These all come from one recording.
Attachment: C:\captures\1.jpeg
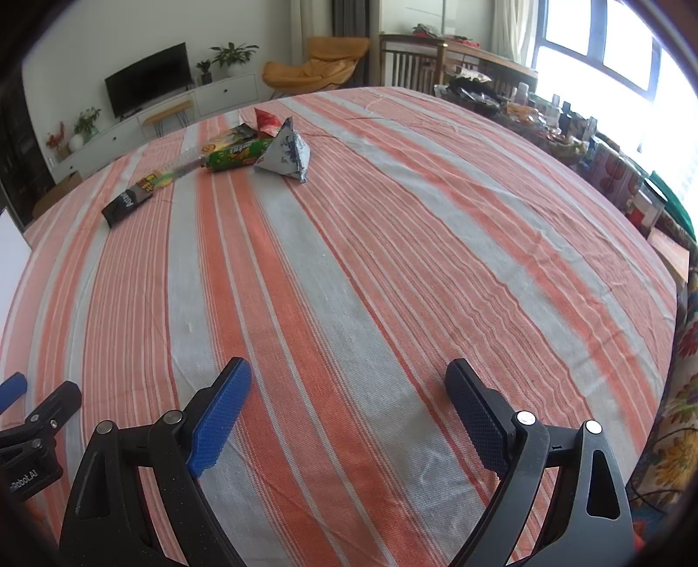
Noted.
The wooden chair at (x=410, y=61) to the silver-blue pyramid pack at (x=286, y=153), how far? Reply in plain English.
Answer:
Estimated: 206.7 centimeters.
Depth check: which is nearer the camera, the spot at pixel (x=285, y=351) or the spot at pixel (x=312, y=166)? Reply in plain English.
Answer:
That's the spot at pixel (x=285, y=351).
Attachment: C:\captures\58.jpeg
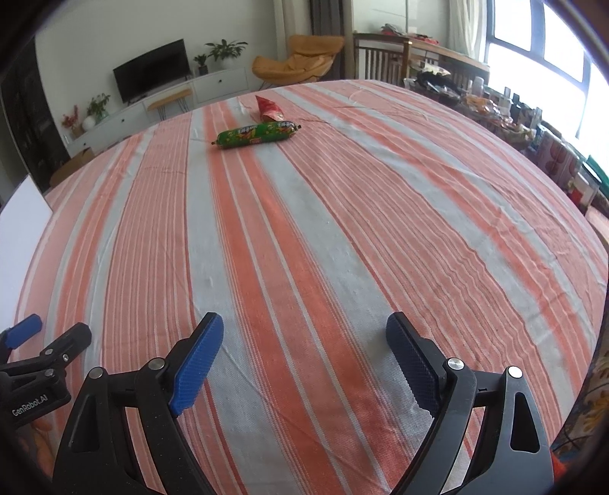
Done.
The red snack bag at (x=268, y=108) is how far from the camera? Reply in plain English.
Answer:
The camera is 27.5 centimeters from the red snack bag at (x=268, y=108).
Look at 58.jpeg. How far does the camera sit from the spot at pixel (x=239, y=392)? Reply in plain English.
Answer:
Roughly 10.1 centimeters.
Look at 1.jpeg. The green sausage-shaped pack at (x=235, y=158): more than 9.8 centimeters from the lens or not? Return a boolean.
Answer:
True
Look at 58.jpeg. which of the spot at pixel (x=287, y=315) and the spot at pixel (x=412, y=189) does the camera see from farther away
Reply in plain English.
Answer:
The spot at pixel (x=412, y=189) is further away.
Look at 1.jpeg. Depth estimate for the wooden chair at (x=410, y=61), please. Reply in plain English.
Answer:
It's about 143.0 centimeters away.
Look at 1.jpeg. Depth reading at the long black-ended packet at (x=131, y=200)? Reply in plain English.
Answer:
20.8 centimeters, roughly.
